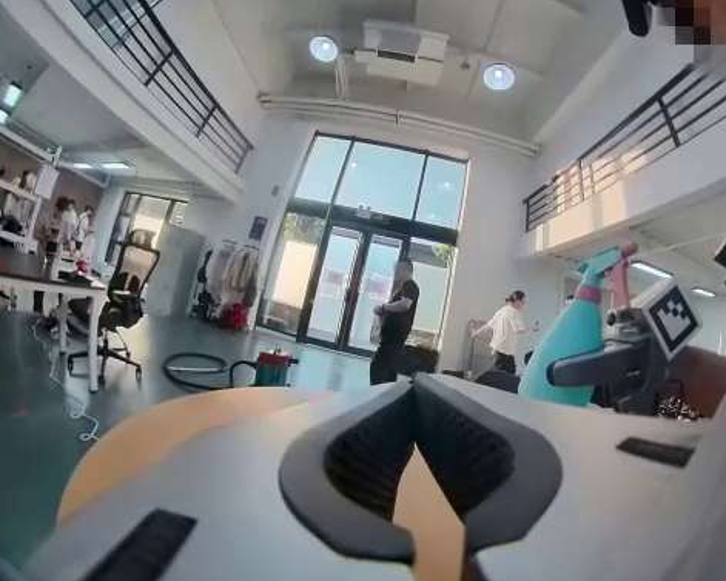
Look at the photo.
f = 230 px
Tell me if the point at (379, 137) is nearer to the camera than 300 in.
yep
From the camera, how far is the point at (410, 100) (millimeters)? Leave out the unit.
3871
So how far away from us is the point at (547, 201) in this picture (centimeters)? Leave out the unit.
293.1
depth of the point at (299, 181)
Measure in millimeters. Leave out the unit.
4495
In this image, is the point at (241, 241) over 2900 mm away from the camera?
yep
